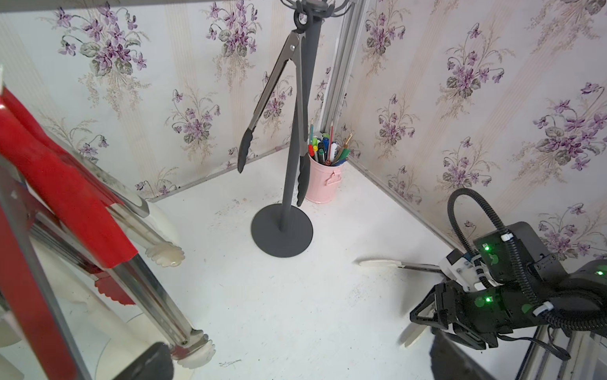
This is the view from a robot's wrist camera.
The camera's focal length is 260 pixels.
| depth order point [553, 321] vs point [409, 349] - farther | point [409, 349] |
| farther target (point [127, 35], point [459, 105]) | point [459, 105] |
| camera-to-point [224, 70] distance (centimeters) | 58 |
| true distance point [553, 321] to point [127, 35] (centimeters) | 70 |
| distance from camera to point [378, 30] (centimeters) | 69 |
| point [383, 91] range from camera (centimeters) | 74 |
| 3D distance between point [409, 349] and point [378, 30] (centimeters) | 69 |
